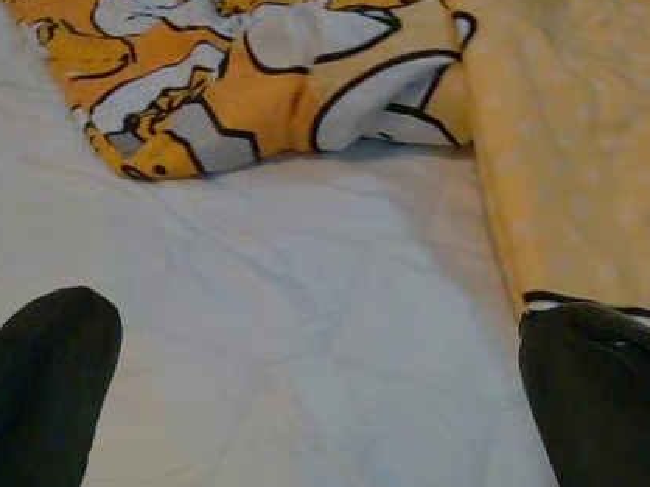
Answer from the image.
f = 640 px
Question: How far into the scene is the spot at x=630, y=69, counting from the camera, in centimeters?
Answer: 43.9

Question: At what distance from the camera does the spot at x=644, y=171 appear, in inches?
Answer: 15.1

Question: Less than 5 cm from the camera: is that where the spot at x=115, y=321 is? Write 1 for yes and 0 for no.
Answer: 0

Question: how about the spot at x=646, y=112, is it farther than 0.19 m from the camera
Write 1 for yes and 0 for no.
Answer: 1

